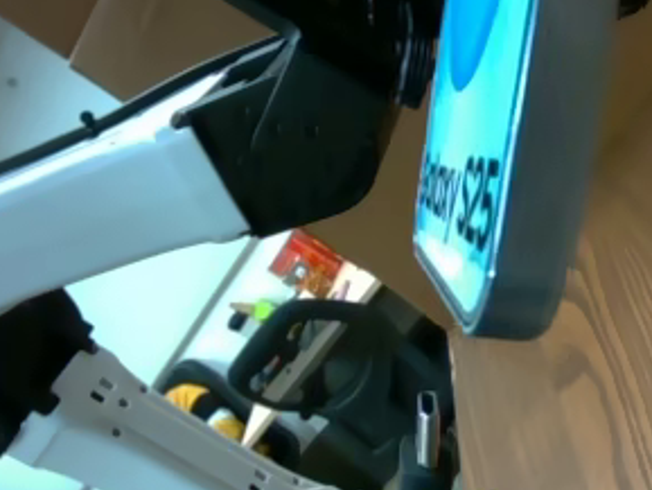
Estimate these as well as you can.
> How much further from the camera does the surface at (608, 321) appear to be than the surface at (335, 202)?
0.359 meters
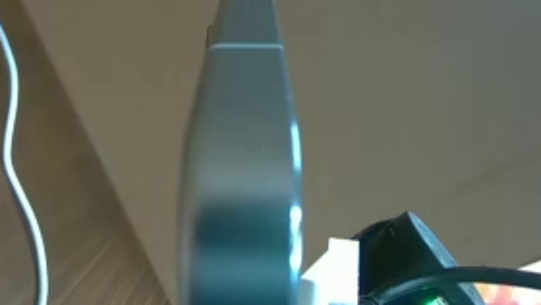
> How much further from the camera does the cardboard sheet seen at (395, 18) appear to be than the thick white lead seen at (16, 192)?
0.160 meters
